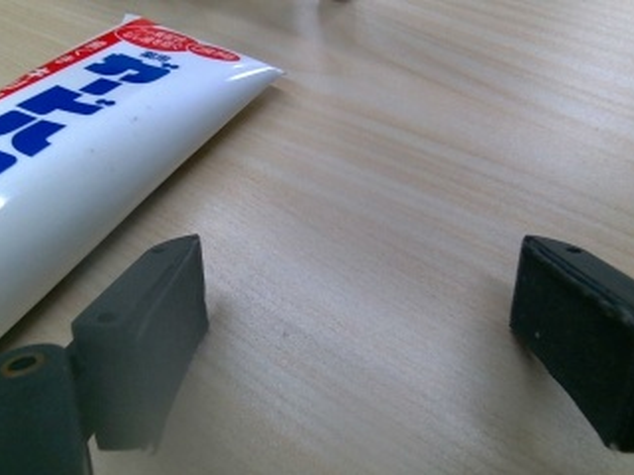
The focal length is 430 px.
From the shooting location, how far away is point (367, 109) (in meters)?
0.138

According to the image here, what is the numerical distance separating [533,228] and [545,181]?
1.7 centimetres

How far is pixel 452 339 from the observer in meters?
0.102

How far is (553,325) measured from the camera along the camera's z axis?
7.8 cm

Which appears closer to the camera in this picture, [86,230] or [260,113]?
[86,230]

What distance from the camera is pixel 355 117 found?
137mm

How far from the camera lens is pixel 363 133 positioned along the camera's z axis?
0.133 metres

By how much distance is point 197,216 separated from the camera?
0.120m

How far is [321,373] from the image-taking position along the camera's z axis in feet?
0.325

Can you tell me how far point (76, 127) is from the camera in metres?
0.100

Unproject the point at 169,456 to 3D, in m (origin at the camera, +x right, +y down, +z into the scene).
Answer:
(-0.031, 0.046, 0.091)

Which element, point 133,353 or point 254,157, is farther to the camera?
point 254,157

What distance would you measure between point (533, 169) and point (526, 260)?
5.4cm

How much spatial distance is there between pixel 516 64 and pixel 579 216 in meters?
0.062

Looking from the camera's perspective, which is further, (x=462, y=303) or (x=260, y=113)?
(x=260, y=113)

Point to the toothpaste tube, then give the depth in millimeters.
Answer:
(50, 169), 93 millimeters

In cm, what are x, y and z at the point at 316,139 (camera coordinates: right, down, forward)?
(0.0, -3.0, 13.3)

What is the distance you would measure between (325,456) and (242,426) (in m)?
0.019
